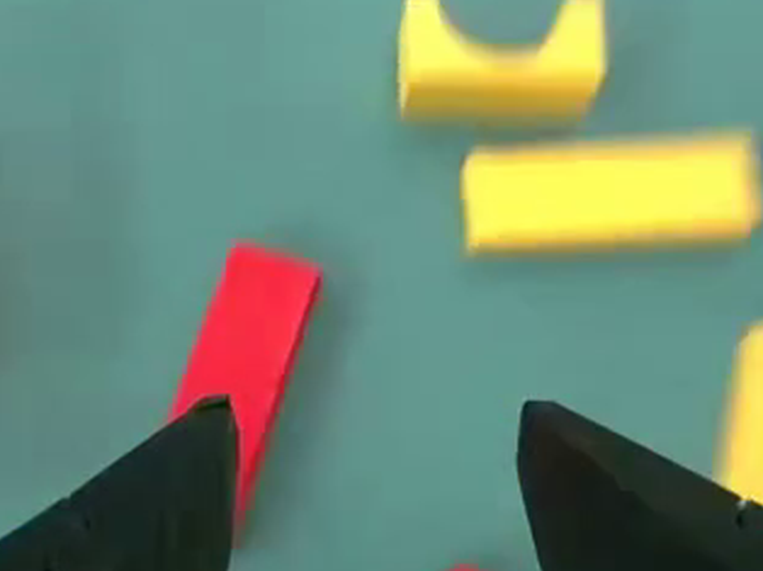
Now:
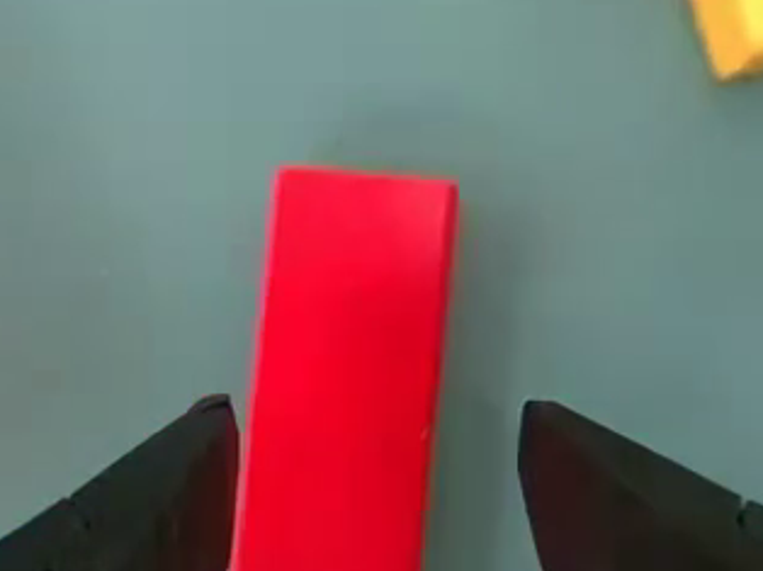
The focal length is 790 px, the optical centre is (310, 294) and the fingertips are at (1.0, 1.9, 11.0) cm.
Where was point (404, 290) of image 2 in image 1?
[278, 333]
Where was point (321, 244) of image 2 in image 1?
[243, 294]
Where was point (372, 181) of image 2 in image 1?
[281, 260]
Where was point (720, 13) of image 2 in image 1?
[470, 214]
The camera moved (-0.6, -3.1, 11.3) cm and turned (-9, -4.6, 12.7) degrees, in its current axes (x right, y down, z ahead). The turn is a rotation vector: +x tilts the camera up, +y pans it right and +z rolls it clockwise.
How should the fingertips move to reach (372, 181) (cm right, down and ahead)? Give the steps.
Same point in image 1: (281, 260)
Lens distortion: small
Without the rotation = (281, 260) rotated by (9, 4.6, -12.7) degrees = (323, 135)
Shift in x = 323 − 372 = -49 px
Pixels from centre = 323 − 310 = 13 px
Depth = (focal length × move right − pixels from centre × move ahead) / shift = (790 × (-0.6) − 13 × 11.3) / (-49) = (-474 − 146.9) / (-49) = -620.9 / (-49) = 12.7 cm
Right of the camera = (x − centre x) × depth / focal length = (372 − 310) × 12.7 / 790 = 1.0 cm
Down from the camera = (y − centre y) × depth / focal length = (181 − 294) × 12.7 / 790 = -1.8 cm
Offset = (right, down, depth) − fingertips = (1.0, -1.8, 12.7) − (1.0, 1.9, 11.0) = (0.0, -3.7, 1.7) cm
Between the fingers? no
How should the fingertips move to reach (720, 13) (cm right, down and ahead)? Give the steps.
Same point in image 1: (470, 214)
Lens distortion: small
Without the rotation = (470, 214) rotated by (9, 4.6, -12.7) degrees = (506, 41)
Shift in x = 506 − 720 = -214 px
Pixels from centre = 506 − 310 = 196 px
Depth = (focal length × move right − pixels from centre × move ahead) / shift = (790 × (-0.6) − 196 × 11.3) / (-214) = (-474 − 2214.8) / (-214) = -2688.8 / (-214) = 12.6 cm
Right of the camera = (x − centre x) × depth / focal length = (720 − 310) × 12.6 / 790 = 6.5 cm
Down from the camera = (y − centre y) × depth / focal length = (13 − 294) × 12.6 / 790 = -4.5 cm
Offset = (right, down, depth) − fingertips = (6.5, -4.5, 12.6) − (1.0, 1.9, 11.0) = (5.5, -6.4, 1.6) cm
Between the fingers? no
